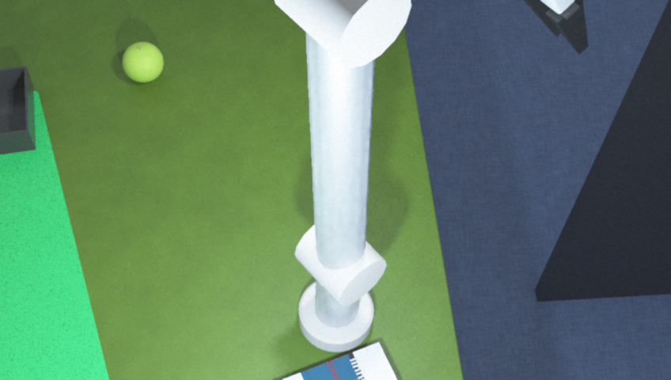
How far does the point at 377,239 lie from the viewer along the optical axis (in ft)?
4.645

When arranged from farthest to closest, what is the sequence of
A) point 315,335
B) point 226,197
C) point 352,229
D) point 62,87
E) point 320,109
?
1. point 62,87
2. point 226,197
3. point 315,335
4. point 352,229
5. point 320,109

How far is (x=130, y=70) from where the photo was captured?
1.530m

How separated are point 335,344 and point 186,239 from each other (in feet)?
0.951

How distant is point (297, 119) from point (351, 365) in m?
0.457

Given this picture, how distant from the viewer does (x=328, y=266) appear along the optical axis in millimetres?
1151

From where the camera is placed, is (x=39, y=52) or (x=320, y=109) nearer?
(x=320, y=109)

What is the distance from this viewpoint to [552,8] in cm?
110.3

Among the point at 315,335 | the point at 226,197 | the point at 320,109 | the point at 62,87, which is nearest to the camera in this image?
the point at 320,109

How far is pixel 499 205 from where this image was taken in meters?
2.564

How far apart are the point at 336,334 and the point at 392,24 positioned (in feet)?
2.003

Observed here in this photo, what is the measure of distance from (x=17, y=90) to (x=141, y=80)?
20.9cm

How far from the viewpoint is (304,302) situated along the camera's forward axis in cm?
131.3

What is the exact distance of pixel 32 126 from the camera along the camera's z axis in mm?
1481

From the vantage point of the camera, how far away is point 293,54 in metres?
1.618

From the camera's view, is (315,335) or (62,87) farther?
(62,87)

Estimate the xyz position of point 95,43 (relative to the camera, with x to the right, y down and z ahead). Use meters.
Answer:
(-0.418, -0.254, 1.614)

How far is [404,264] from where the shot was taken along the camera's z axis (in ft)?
4.570

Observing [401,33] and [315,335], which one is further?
[401,33]

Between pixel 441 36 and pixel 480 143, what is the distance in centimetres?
42.7

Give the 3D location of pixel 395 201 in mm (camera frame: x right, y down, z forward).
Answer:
(94, 18, 1455)

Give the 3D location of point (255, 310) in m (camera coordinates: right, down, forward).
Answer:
(-0.115, 0.175, 1.342)

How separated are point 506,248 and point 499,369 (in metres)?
0.348
